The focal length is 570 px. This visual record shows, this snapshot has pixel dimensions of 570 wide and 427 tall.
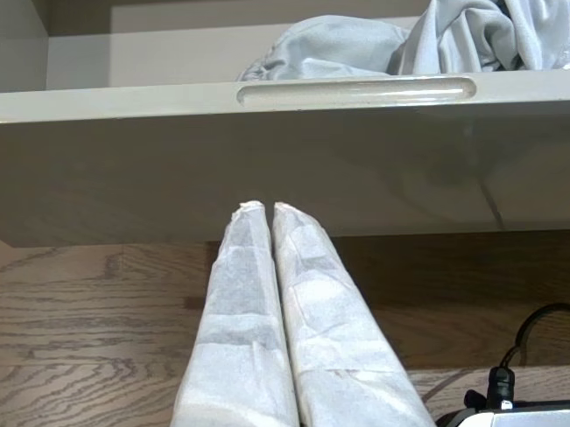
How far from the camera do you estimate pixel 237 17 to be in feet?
1.852

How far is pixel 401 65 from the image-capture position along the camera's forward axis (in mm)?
473

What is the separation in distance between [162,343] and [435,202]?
550 millimetres

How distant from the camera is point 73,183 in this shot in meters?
0.359

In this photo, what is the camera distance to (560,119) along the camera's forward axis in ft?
1.080

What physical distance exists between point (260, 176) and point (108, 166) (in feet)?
0.312

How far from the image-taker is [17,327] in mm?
832

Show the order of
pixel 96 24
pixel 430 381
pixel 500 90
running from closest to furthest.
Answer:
pixel 500 90 → pixel 96 24 → pixel 430 381

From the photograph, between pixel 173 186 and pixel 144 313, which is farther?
pixel 144 313

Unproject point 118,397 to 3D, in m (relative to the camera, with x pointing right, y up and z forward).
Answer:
(-0.249, -0.275, 0.811)

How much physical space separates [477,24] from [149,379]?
63.6 centimetres

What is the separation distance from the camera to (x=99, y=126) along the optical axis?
297mm

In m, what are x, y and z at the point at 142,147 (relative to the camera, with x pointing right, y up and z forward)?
(-0.082, 0.038, 0.321)

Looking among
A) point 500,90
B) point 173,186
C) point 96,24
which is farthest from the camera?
point 96,24

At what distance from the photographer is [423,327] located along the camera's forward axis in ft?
2.894

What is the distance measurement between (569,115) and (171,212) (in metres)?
0.255

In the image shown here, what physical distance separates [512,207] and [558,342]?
537mm

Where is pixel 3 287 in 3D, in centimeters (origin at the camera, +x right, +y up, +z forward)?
(-44.8, -11.6, 85.3)

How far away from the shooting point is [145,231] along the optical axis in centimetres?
45.0

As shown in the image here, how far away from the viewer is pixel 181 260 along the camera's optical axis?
89.0 cm

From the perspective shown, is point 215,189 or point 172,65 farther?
point 172,65

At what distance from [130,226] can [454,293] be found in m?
0.611

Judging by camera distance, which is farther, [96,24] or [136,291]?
[136,291]
